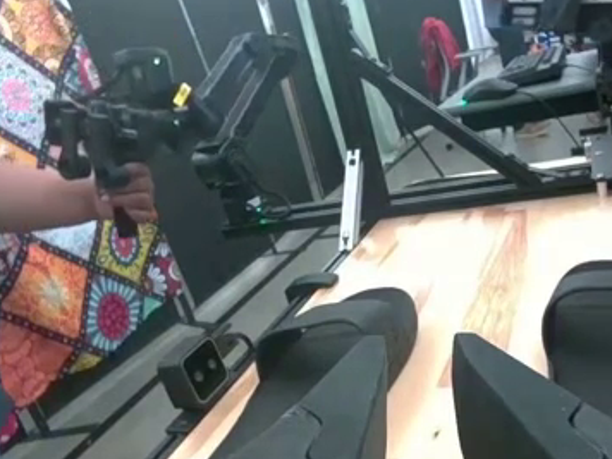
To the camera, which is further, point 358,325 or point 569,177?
point 569,177

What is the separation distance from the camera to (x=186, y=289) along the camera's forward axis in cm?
283.4

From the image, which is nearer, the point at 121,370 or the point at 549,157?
the point at 549,157

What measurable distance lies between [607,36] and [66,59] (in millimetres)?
2283

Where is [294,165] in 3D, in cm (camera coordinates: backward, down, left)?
(-355.0, -39.4, 5.7)

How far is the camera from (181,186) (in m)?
2.88

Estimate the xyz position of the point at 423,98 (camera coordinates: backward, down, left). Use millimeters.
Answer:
(-755, -177, -162)

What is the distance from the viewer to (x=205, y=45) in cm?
309.0

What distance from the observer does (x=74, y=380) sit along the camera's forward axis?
2324 millimetres

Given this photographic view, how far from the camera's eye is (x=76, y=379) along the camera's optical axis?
233.4cm

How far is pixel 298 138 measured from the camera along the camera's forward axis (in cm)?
355.8

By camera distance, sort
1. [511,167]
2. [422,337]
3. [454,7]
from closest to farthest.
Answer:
1. [422,337]
2. [511,167]
3. [454,7]

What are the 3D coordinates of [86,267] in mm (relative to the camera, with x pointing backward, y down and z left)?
(-2337, 155, 867)

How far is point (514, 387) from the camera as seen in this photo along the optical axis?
76 millimetres

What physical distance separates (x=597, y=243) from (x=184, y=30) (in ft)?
9.11

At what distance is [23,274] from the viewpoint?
2.10 meters

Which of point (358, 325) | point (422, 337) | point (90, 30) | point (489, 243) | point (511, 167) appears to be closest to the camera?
point (358, 325)

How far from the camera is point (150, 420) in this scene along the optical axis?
2232mm

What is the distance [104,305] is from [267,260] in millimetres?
1293

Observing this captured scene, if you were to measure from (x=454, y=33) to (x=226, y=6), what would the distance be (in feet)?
5.68

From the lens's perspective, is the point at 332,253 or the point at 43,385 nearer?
the point at 332,253

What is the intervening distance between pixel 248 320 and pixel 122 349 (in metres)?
0.65

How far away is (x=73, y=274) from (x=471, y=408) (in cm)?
238.5
